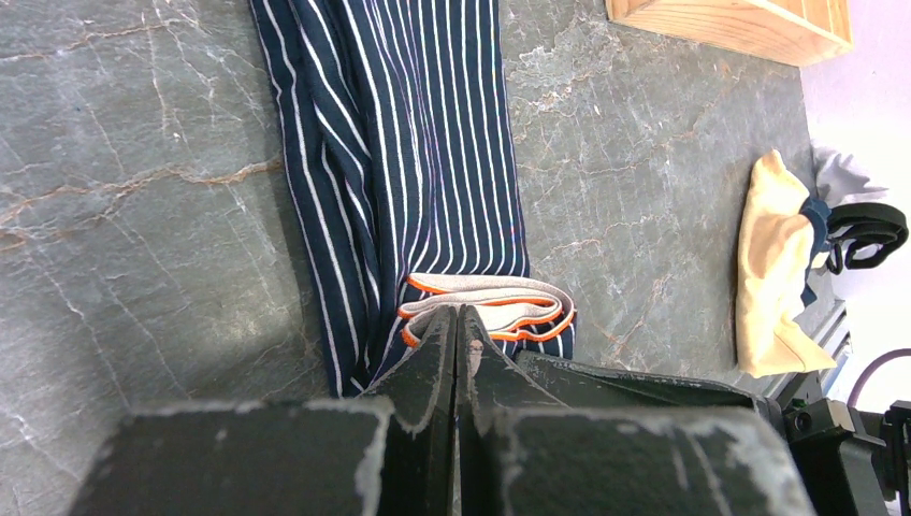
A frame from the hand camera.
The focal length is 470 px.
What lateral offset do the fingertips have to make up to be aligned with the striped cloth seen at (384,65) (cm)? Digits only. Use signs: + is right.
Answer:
-2.3
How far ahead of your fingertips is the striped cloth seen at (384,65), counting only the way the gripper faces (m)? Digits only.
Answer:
0.062
